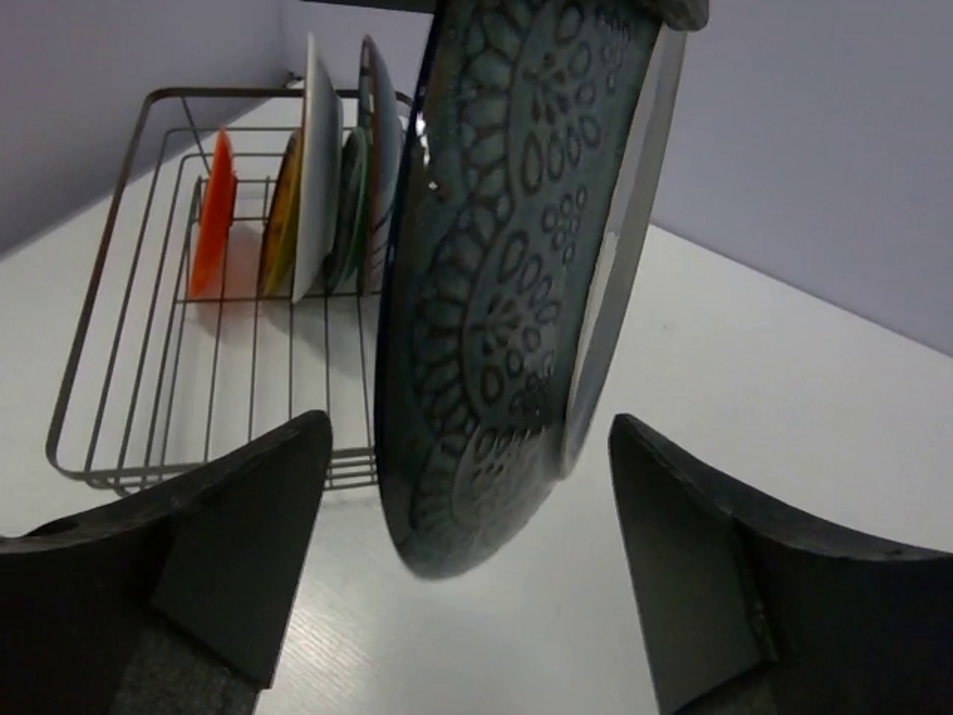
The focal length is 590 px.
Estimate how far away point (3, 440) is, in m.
0.445
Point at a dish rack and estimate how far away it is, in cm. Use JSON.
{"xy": [176, 379], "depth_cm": 49.4}
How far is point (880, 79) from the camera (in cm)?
49.7
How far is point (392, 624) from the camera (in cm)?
39.9
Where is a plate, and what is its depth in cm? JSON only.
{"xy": [322, 103], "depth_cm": 40.4}
